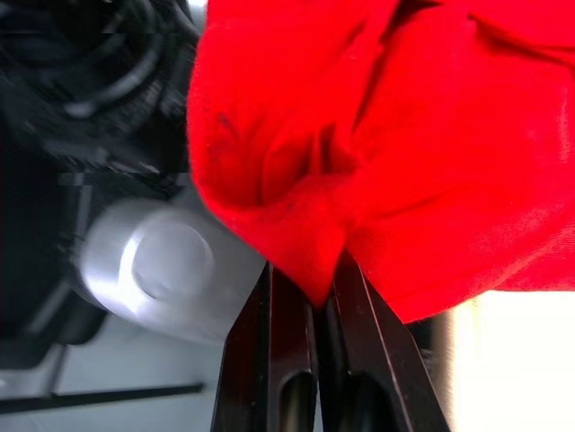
Which is the more faraway one, point 364,345 or point 415,205?
Answer: Point 415,205.
Which is the more faraway one, point 328,336 or point 396,107?
Answer: Point 396,107.
Which is the more faraway one, point 260,136 or point 322,287?
Answer: Point 260,136.
please estimate depth for point 292,338
In cm, please.
Answer: 6.1 centimeters.
For the log: distance between point 364,345 and point 260,136, in cm?
Answer: 5.4 centimeters.
How far is point 415,205 to point 322,287, in cm?
Answer: 4.3 centimeters.
